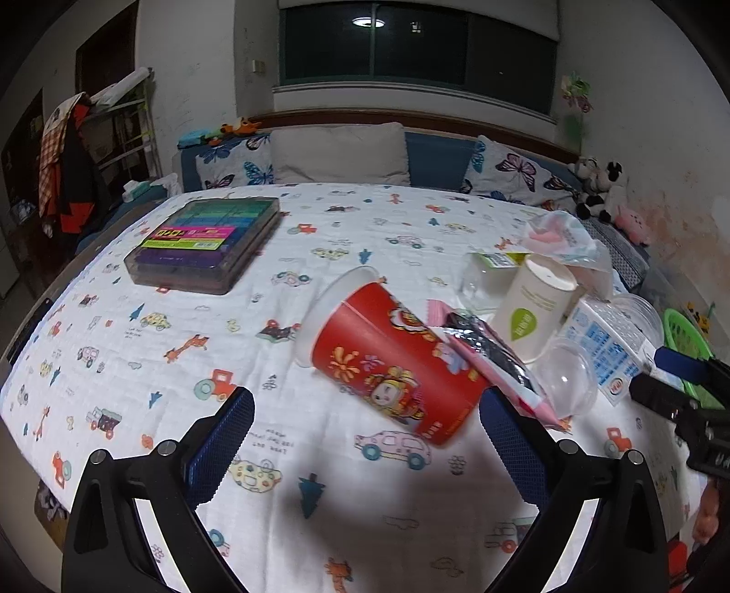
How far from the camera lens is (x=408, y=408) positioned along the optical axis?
15.9 cm

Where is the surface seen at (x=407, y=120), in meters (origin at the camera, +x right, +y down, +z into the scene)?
(0.231, -1.029, 1.261)

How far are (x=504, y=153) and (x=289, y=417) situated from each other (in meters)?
1.315

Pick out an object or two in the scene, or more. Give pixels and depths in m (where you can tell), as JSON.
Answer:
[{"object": "red printed paper cup", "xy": [388, 361], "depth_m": 0.162}, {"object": "crumpled plastic bag", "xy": [561, 237], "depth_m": 0.223}, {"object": "colourful flat box", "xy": [205, 242], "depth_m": 0.309}, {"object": "pink wrapper", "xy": [493, 361], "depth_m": 0.164}, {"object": "clear dome lid", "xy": [566, 383]}, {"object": "cartoon-print sheet", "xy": [183, 365], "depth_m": 0.222}]

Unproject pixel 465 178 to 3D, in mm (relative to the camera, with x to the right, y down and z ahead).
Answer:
(458, -600, 1122)

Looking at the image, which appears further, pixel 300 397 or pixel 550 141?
pixel 550 141

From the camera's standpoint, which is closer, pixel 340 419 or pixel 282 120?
pixel 340 419

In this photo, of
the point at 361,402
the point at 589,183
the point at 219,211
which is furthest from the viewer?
the point at 589,183

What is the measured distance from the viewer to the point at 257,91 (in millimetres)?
1267

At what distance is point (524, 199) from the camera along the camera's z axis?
1033 millimetres

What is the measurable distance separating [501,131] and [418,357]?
5.459ft

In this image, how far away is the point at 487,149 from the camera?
1021 mm

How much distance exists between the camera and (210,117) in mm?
1122

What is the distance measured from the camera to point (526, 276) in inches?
8.00

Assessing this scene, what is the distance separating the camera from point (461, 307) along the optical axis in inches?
11.44

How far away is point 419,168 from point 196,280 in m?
1.146

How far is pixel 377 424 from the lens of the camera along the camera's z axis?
0.195 metres

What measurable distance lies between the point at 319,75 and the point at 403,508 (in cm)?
229.7
